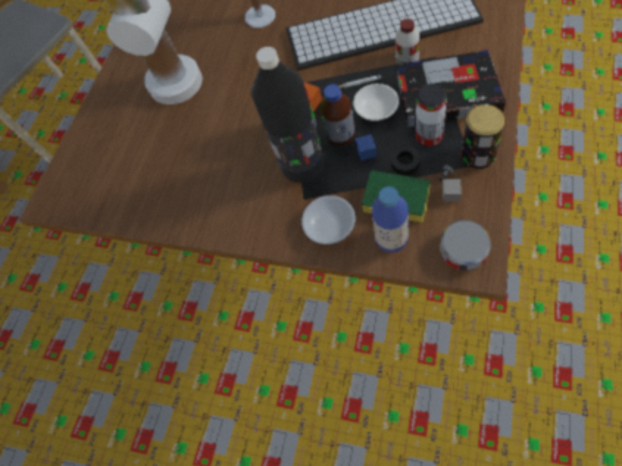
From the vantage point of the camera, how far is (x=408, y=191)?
0.974 meters

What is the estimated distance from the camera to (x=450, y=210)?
98.0 cm

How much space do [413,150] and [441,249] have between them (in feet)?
0.700

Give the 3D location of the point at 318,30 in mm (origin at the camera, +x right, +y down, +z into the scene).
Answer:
(16, -462, 1199)

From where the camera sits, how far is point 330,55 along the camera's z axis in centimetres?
116.4

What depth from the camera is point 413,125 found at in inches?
41.99

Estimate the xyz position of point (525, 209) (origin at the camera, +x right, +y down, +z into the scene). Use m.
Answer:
(0.765, -0.083, 1.865)

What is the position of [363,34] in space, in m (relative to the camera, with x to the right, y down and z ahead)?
(0.118, -0.445, 1.172)

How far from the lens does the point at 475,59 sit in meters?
1.073

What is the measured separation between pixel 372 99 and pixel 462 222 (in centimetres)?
34.6

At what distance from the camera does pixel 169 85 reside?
1.169 meters

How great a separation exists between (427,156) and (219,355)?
1101 millimetres

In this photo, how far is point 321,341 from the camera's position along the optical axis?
1.797 metres

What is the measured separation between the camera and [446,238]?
92.2 centimetres

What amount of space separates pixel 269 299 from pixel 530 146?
1.117 metres

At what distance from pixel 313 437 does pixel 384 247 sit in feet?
3.085

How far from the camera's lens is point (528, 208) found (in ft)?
6.121
